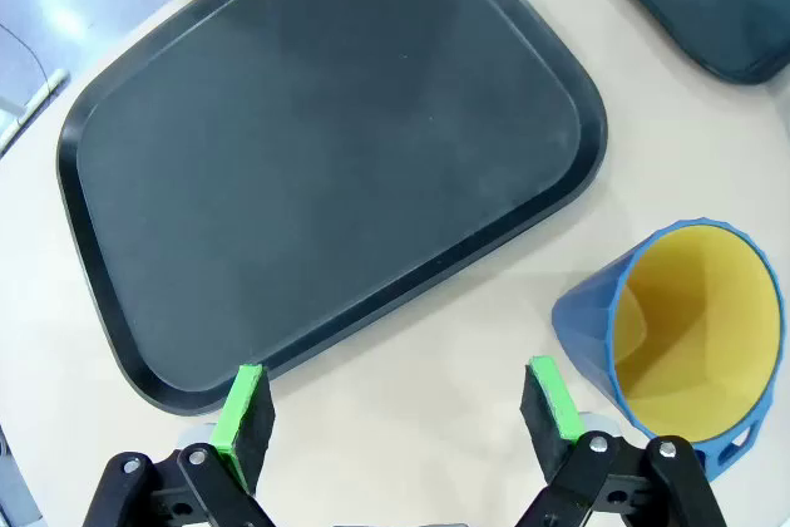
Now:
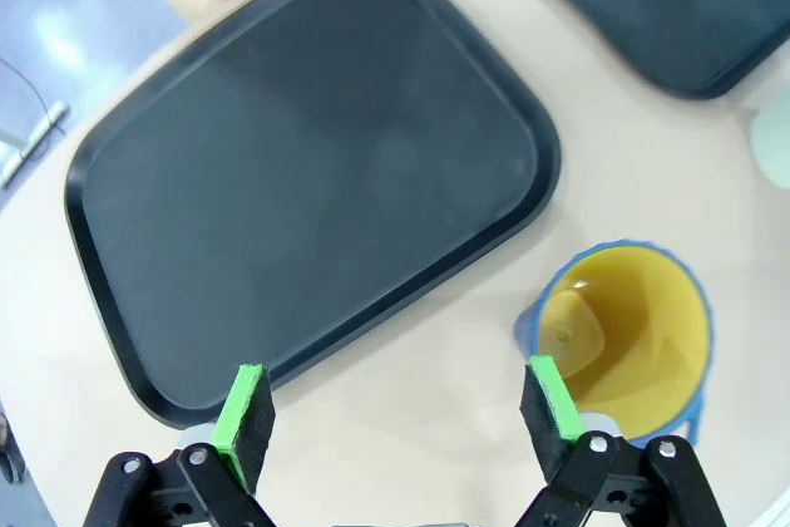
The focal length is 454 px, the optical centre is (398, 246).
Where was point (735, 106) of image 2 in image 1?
[776, 94]
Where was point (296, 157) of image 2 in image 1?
[316, 116]
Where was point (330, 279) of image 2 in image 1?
[350, 251]
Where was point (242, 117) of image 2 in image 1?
[257, 71]
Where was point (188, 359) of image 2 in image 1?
[186, 337]
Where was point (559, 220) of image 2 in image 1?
[603, 197]
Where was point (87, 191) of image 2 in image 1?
[81, 149]
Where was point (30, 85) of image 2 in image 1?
[31, 54]
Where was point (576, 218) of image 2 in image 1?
[619, 198]
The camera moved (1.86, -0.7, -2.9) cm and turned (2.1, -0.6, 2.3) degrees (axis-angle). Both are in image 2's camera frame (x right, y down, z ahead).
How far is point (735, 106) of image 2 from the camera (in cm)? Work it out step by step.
In image 1: (776, 94)
Lens distortion: too large to triangulate
Estimated depth ≈ 27.2 cm
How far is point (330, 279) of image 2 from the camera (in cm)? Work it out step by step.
In image 1: (350, 251)
Lens distortion: small
Without the rotation = (350, 251) rotated by (-2.1, 0.6, -2.3) degrees = (355, 269)
Shift in x = 355 - 330 = 25 px
Pixels from centre = 355 - 398 = -43 px
Depth = (focal length · move right - pixels from centre · move ahead) / shift = (454 · 1.86 - (-43) · (-2.9)) / 25 = (844.44 - 124.7) / 25 = 719.74 / 25 = 28.8 cm
